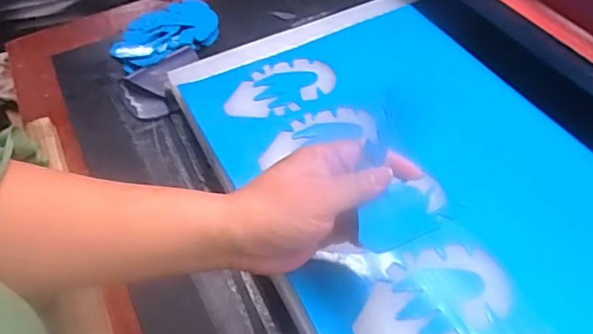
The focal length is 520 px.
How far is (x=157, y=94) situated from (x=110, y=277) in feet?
0.965

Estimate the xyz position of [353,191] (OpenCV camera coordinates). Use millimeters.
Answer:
(37, 15, 344)

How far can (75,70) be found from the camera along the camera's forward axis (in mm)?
645

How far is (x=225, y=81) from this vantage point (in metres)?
0.558

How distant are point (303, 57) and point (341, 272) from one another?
26.4 cm

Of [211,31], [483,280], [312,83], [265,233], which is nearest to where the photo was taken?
[265,233]

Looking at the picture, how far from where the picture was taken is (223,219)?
1.092ft

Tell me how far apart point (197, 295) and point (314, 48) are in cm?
29.8

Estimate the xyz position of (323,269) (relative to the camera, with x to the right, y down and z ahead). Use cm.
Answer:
(2.0, 7.8, 42.1)

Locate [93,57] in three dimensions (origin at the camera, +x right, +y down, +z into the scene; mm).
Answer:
(-261, -141, 658)

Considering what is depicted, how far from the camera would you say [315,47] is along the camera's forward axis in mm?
593

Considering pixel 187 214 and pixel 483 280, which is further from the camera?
pixel 483 280

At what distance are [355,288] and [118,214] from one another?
0.601ft

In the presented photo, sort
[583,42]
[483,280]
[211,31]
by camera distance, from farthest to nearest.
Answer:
[211,31] > [583,42] > [483,280]

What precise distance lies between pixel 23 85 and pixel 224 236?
0.455 meters

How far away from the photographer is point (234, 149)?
0.510 meters

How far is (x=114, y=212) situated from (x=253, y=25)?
408mm

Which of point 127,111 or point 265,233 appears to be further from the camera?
point 127,111

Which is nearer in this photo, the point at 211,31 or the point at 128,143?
the point at 128,143

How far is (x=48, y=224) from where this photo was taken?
1.090 ft

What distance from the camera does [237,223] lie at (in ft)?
1.084

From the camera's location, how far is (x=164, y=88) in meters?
0.589

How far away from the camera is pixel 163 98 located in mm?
590
